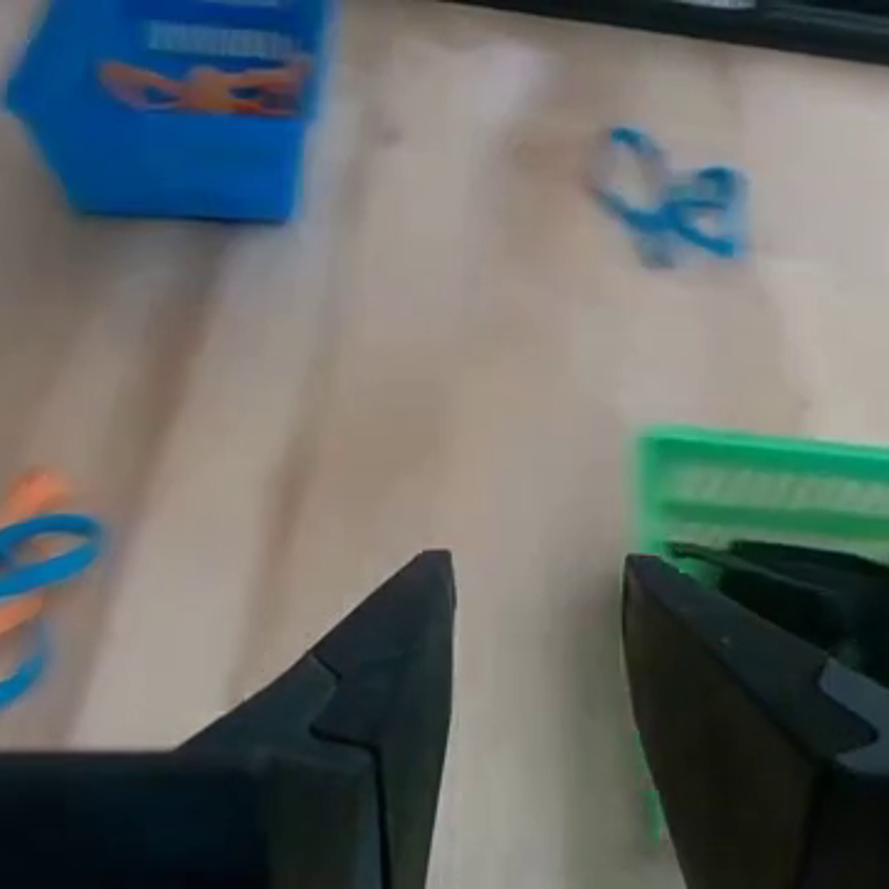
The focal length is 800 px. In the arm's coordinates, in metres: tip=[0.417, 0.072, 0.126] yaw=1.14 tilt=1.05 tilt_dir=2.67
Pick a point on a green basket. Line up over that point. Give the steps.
Green basket: at (734, 485)
Where the gripper would land: (469, 835)
Error right in the image ~ 0.076 m
Error up in the image ~ 0.089 m
Image right, in the arm's axes = (cos(yaw), sin(yaw)) = (cos(1.14), sin(1.14)) = (0.418, 0.909)
Image up, in the arm's axes = (-sin(yaw), cos(yaw)) = (-0.909, 0.418)
Move = error right * image right + error up * image up = 0.076 * (0.418, 0.909) + 0.089 * (-0.909, 0.418) = (-0.049, 0.106) m
Goal = tip + move = (0.417, 0.072) + (-0.049, 0.106) = (0.368, 0.178) m
Distance to move = sqrt((-0.049)**2 + 0.106**2) = 0.117 m
Lined up before the move (within 0.02 m)? 0.117 >= 0.02, so no
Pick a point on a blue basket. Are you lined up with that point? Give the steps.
Blue basket: at (201, 164)
Where the gripper would land: (469, 835)
Error right in the image ~ -0.108 m
Error up in the image ~ 0.229 m
Image right, in the arm's axes = (cos(yaw), sin(yaw)) = (cos(1.14), sin(1.14)) = (0.418, 0.909)
Image up, in the arm's axes = (-sin(yaw), cos(yaw)) = (-0.909, 0.418)
Move = error right * image right + error up * image up = -0.108 * (0.418, 0.909) + 0.229 * (-0.909, 0.418) = (-0.253, -0.002) m
Goal = tip + move = (0.417, 0.072) + (-0.253, -0.002) = (0.164, 0.070) m
Distance to move = sqrt((-0.253)**2 + (-0.002)**2) = 0.253 m
Lined up (within 0.02 m)? 0.253 >= 0.02, so no
